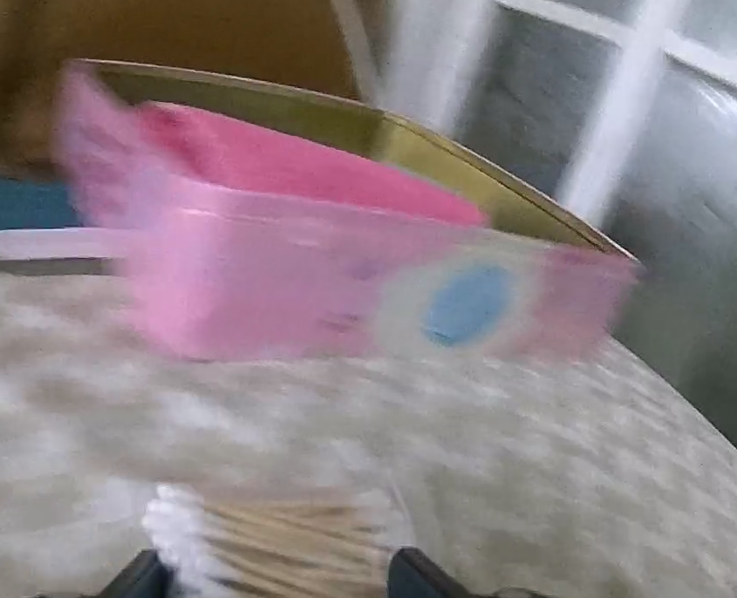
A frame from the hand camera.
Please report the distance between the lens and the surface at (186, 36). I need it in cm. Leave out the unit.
50.3
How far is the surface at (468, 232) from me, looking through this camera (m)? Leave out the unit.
0.275
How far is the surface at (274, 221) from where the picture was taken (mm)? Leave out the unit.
225
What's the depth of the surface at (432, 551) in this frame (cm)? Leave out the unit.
18.9
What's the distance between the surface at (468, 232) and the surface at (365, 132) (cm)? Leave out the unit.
33.2
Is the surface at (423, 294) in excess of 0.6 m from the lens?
no
